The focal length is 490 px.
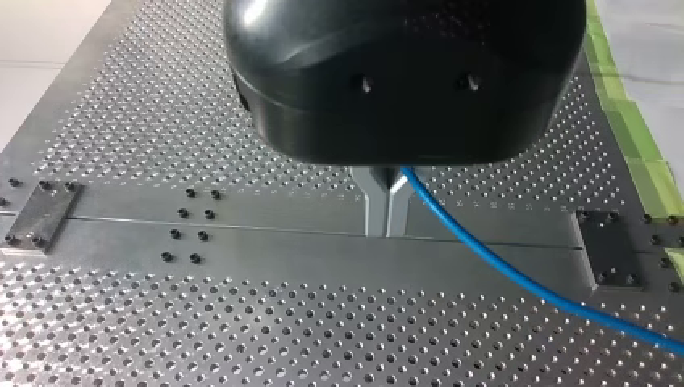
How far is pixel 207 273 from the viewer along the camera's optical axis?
514mm

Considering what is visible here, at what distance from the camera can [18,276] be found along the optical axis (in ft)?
1.666

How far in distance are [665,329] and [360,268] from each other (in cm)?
30.4

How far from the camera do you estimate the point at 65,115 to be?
0.671m

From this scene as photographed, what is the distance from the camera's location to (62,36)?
811mm

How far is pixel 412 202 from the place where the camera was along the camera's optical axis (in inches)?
22.99

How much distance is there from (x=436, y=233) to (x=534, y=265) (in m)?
0.109

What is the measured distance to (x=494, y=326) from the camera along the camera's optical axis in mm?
479

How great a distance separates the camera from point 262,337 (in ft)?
1.536

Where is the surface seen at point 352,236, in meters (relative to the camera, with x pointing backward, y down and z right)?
(-0.548, 0.031, 0.005)

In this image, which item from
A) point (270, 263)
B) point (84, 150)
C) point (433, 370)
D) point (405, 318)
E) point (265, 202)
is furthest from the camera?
point (84, 150)

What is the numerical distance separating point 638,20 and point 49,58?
3.229 ft

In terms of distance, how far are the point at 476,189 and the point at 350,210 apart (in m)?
0.157

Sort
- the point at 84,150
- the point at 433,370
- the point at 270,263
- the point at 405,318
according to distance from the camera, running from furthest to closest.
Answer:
the point at 84,150, the point at 270,263, the point at 405,318, the point at 433,370

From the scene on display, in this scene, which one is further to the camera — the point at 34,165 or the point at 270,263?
the point at 34,165

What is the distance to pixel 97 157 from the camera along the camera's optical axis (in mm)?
622

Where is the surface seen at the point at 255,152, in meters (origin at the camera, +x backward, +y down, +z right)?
(-0.632, -0.073, -0.119)

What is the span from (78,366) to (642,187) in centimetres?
64.6

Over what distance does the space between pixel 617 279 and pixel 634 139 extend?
0.800ft

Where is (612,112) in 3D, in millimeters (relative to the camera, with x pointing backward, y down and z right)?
(-691, -136, 372)

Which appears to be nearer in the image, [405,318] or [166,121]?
[405,318]

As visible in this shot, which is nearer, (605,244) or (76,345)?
(76,345)

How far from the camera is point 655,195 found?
0.591 m
